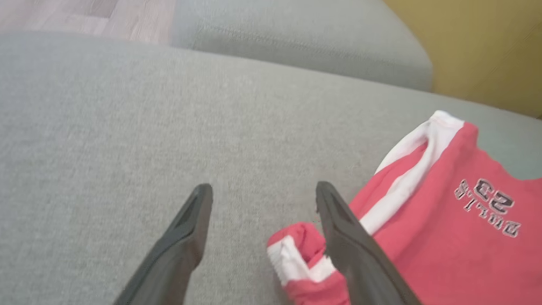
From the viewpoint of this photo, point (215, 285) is 14 cm away.
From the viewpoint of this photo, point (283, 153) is 22 cm away.
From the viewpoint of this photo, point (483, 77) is 58 cm away.
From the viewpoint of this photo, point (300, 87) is 31 cm away.
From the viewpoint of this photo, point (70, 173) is 17 cm away.
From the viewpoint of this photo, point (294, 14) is 50 cm away.
